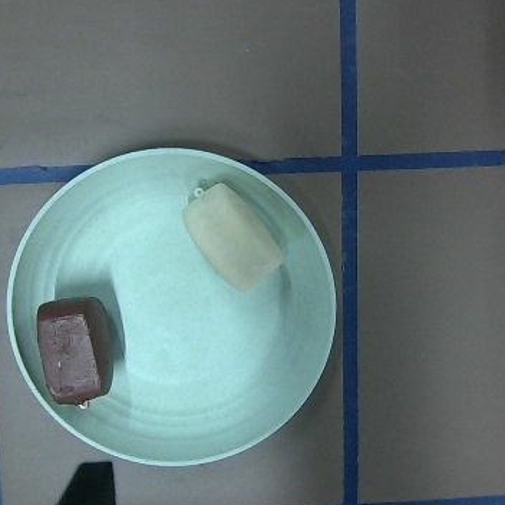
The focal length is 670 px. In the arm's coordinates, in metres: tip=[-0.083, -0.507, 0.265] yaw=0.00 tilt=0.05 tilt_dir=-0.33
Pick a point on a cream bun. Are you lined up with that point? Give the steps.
Cream bun: at (231, 236)
Going straight down, the gripper lands at: (267, 280)
Error right in the picture ~ -0.021 m
Error up in the picture ~ 0.029 m
Picture right, in the arm's axes = (cos(yaw), sin(yaw)) = (cos(0.00), sin(0.00)) = (1.000, 0.000)
Picture up, in the arm's axes = (-sin(yaw), cos(yaw)) = (0.000, 1.000)
Move = error right * picture right + error up * picture up = -0.021 * (1.000, 0.000) + 0.029 * (0.000, 1.000) = (-0.021, 0.029) m
Goal = tip + move = (-0.083, -0.507) + (-0.021, 0.029) = (-0.104, -0.478) m
Distance to move = sqrt((-0.021)**2 + 0.029**2) = 0.036 m
Lined up (within 0.02 m)? 0.036 >= 0.02, so no
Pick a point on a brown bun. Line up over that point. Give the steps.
Brown bun: at (76, 347)
Going straight down, the gripper lands at: (267, 280)
Error right in the picture ~ -0.113 m
Error up in the picture ~ -0.034 m
Picture right, in the arm's axes = (cos(yaw), sin(yaw)) = (cos(0.00), sin(0.00)) = (1.000, 0.000)
Picture up, in the arm's axes = (-sin(yaw), cos(yaw)) = (0.000, 1.000)
Move = error right * picture right + error up * picture up = -0.113 * (1.000, 0.000) + (-0.034) * (0.000, 1.000) = (-0.113, -0.034) m
Goal = tip + move = (-0.083, -0.507) + (-0.113, -0.034) = (-0.196, -0.541) m
Distance to move = sqrt((-0.113)**2 + (-0.034)**2) = 0.118 m
Lined up before the move (within 0.02 m)? 0.118 >= 0.02, so no
